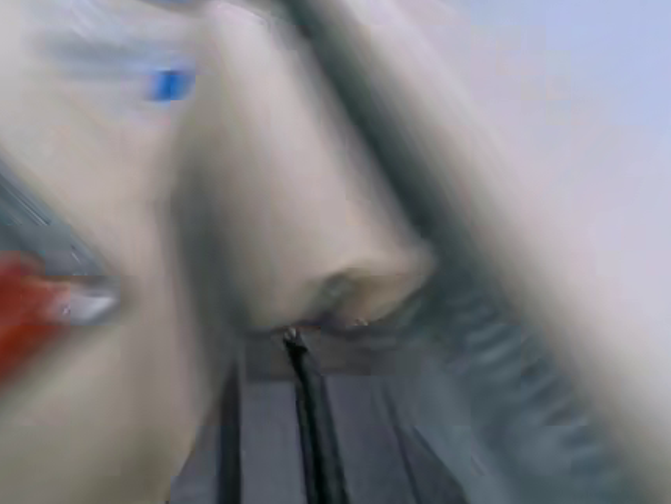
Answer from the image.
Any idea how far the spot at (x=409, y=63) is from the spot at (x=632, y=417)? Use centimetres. 11.1 centimetres
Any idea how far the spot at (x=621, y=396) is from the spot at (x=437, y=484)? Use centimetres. 6.4 centimetres
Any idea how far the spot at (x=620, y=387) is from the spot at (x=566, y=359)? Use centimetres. 1.3 centimetres
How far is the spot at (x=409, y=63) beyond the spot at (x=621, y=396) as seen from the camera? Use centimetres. 6.7 centimetres
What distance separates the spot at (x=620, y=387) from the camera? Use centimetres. 11.4 centimetres
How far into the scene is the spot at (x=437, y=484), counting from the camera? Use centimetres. 6.3 centimetres
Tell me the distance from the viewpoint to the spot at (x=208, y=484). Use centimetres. 6.0 centimetres
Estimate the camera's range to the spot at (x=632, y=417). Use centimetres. 11.1 centimetres
